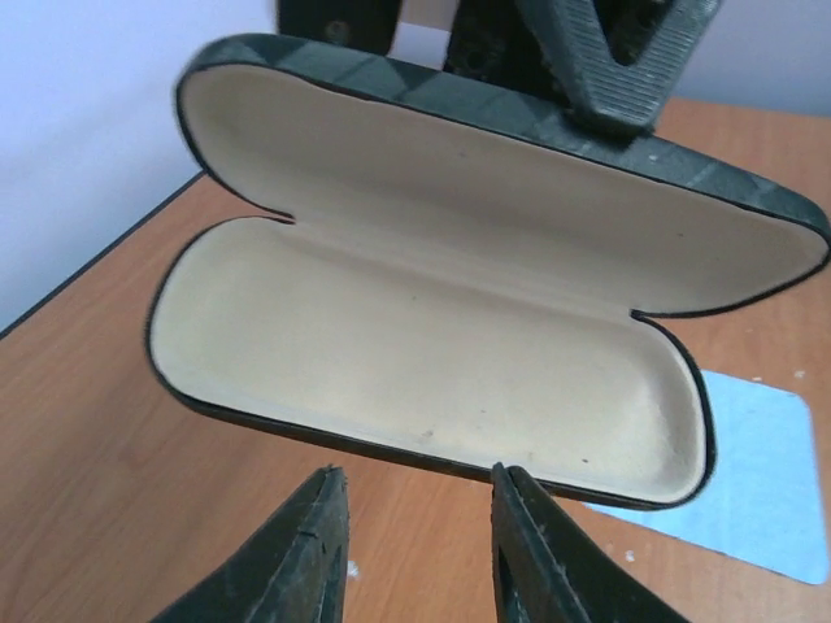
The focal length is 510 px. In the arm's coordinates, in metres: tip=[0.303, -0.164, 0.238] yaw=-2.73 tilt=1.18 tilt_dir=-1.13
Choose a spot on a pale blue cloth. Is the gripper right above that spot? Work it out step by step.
Pale blue cloth: at (757, 513)
Spot straight below the gripper: below the image
Error right in the image ≈ 0.198 m
Error up in the image ≈ 0.085 m
Image right, in the arm's axes = (cos(yaw), sin(yaw)) = (cos(-2.73), sin(-2.73)) = (-0.916, -0.400)
Image up, in the arm's axes = (-sin(yaw), cos(yaw)) = (0.400, -0.916)
Move = error right × image right + error up × image up = 0.198 × (-0.916, -0.400) + 0.085 × (0.400, -0.916) = (-0.147, -0.157) m
Goal = tip + move = (0.303, -0.164) + (-0.147, -0.157) = (0.156, -0.321) m
Length of the move = √((-0.147)² + (-0.157)²) = 0.215 m
Lined up (within 0.02 m)? 0.215 ≥ 0.02, so no
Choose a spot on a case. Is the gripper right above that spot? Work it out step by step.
Case: at (457, 266)
Spot straight below the gripper: below the image
Error right in the image ≈ 0.012 m
Error up in the image ≈ 0.082 m
Image right, in the arm's axes = (cos(yaw), sin(yaw)) = (cos(-2.73), sin(-2.73)) = (-0.916, -0.400)
Image up, in the arm's axes = (-sin(yaw), cos(yaw)) = (0.400, -0.916)
Move = error right × image right + error up × image up = 0.012 × (-0.916, -0.400) + 0.082 × (0.400, -0.916) = (0.022, -0.080) m
Goal = tip + move = (0.303, -0.164) + (0.022, -0.080) = (0.325, -0.244) m
Length of the move = √(0.022² + (-0.080)²) = 0.083 m
Lined up (within 0.02 m)? 0.083 ≥ 0.02, so no
